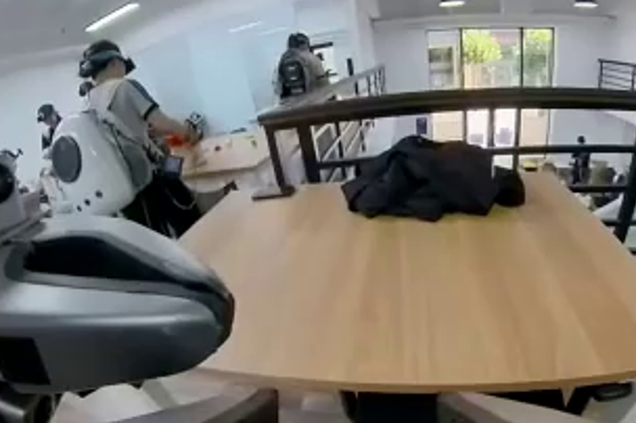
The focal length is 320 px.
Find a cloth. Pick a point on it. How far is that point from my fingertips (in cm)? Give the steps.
Where the fingertips would meet: pixel (338, 382), depth ~ 10.7 cm
Cloth: pixel (425, 179), depth ~ 84.2 cm
Ahead = object depth - fingertip depth = 84.2 - 10.7 = 73.5 cm
Right of the fingertips ~ 19.1 cm
Down from the fingertips ~ -20.1 cm
Distance = sqrt(ahead**2 + right**2 + down**2) = sqrt(73.5**2 + 19.1**2 + (-20.1)**2) = 78.6 cm
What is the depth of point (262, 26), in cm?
483.9
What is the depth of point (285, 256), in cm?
78.4
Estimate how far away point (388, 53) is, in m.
6.720
